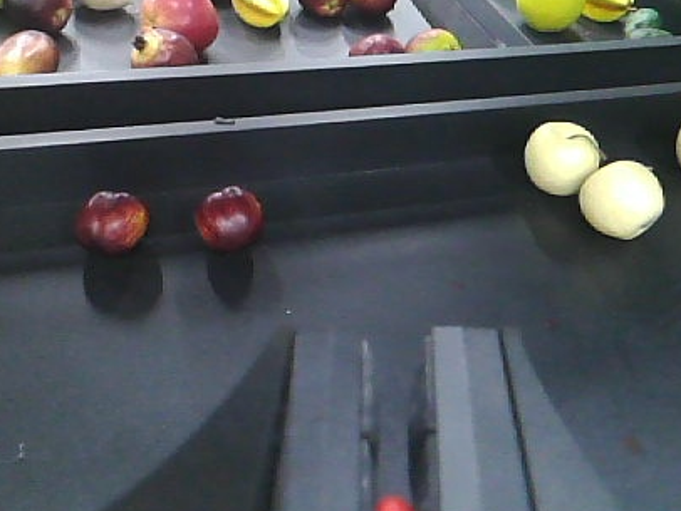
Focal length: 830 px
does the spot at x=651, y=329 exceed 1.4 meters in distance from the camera No
